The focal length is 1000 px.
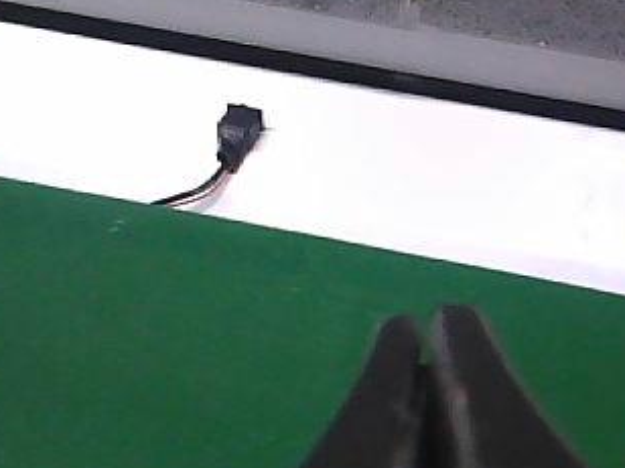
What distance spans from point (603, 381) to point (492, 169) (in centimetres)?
19.3

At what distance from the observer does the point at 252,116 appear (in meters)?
0.544

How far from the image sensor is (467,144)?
54.0 centimetres

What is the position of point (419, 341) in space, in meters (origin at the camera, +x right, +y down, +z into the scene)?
(0.011, 0.011, 0.104)

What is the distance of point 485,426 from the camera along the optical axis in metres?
0.087

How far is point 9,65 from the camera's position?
1.962 feet

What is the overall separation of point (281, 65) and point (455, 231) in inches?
6.41

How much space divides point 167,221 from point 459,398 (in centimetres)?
33.0

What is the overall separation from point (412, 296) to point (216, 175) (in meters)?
0.175

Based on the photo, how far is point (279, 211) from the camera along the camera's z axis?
20.17 inches

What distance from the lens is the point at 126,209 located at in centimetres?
41.9

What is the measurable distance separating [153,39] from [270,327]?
287mm

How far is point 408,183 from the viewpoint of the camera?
52.3 centimetres

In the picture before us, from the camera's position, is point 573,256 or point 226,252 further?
point 573,256

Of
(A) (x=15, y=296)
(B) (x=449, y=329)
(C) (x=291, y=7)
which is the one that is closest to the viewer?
(B) (x=449, y=329)

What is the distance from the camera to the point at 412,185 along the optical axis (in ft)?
1.713

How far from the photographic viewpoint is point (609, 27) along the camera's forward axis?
486 millimetres

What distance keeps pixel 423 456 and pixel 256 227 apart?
0.323 metres

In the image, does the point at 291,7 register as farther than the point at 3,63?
No

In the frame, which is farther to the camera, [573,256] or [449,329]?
[573,256]

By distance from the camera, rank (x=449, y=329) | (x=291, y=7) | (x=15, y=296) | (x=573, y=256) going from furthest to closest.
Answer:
1. (x=291, y=7)
2. (x=573, y=256)
3. (x=15, y=296)
4. (x=449, y=329)

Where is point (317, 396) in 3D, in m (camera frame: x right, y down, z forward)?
(0.002, 0.056, 0.359)

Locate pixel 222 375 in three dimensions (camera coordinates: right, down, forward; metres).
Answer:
(-0.031, 0.049, 0.367)
